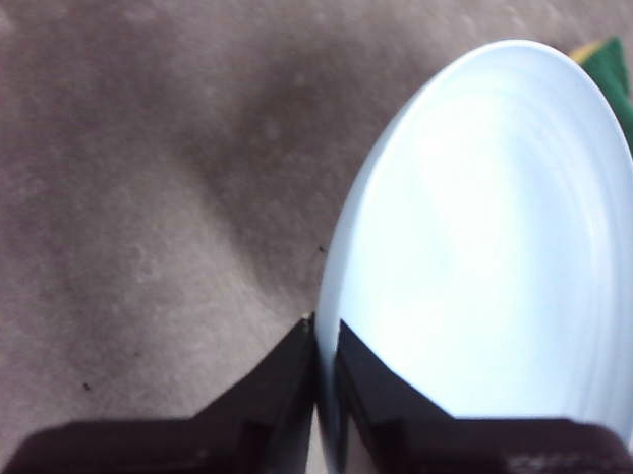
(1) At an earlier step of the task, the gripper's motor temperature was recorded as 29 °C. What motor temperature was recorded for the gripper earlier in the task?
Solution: 29 °C
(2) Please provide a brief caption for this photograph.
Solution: A dark gripper holds a pale, round dish by its rim.
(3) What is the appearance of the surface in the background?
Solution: A mottled brownish-grey surface
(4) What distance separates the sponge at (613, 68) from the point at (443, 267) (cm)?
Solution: 26.1 cm.
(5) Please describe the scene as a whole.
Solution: A white or pale blue plate is tilted and held at its edge between two dark gripper fingers. Behind it lies a brownish-grey surface with a few small dark specks. Part of a green and yellow object is visible at the upper right, partly hidden by the plate.
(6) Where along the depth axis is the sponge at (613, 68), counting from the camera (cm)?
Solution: 33.3 cm.
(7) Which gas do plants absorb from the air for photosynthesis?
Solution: Plants absorb carbon dioxide from the air for photosynthesis.
